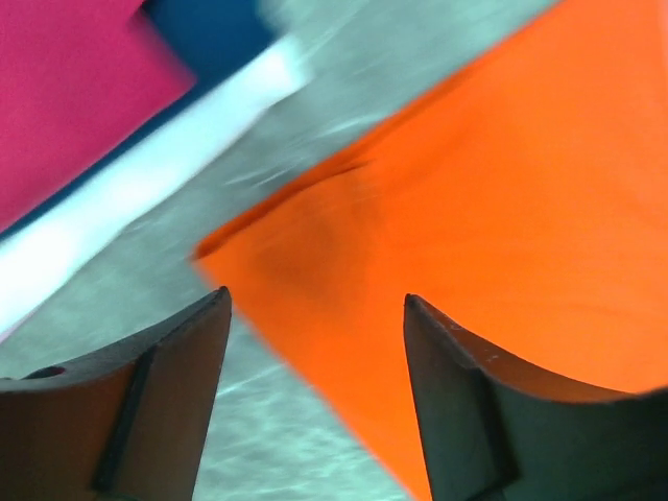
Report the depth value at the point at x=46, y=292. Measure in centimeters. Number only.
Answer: 18.8
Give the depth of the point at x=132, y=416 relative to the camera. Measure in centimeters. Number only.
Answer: 7.8
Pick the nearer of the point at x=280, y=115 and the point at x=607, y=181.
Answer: point at x=280, y=115
